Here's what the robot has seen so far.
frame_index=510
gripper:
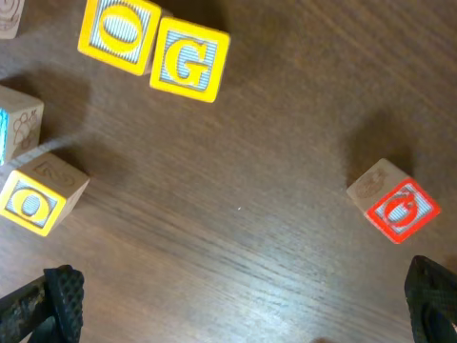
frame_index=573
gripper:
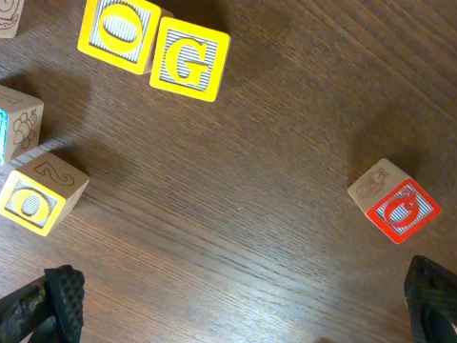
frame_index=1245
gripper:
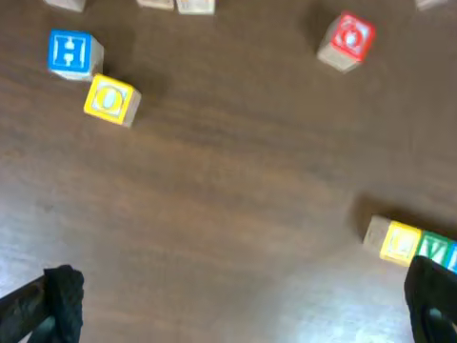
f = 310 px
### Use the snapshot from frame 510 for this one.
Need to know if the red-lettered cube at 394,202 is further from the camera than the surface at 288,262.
No.

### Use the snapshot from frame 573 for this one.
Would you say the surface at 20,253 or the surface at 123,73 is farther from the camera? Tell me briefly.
The surface at 20,253.

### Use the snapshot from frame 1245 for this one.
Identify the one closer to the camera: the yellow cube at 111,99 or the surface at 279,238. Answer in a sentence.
The yellow cube at 111,99 is nearer.

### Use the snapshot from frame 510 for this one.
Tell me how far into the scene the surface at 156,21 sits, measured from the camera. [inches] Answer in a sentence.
The depth is 5.3 inches.

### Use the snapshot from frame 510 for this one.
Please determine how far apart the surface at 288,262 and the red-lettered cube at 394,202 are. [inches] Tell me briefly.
Around 3.4 inches.

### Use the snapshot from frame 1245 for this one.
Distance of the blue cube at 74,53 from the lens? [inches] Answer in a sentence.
It's roughly 9.2 inches from the lens.

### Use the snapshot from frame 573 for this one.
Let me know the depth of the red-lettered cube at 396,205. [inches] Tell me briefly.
6.4 inches.

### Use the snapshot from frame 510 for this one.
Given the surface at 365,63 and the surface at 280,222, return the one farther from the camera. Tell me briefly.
The surface at 280,222, by depth.

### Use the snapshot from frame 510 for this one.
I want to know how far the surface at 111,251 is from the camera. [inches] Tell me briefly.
Estimated at 8.6 inches.

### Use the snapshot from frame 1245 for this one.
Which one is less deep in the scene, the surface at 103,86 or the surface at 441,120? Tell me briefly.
The surface at 103,86, by the look of it.

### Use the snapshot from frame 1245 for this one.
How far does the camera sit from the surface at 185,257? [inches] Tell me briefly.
Somewhere near 11.0 inches.

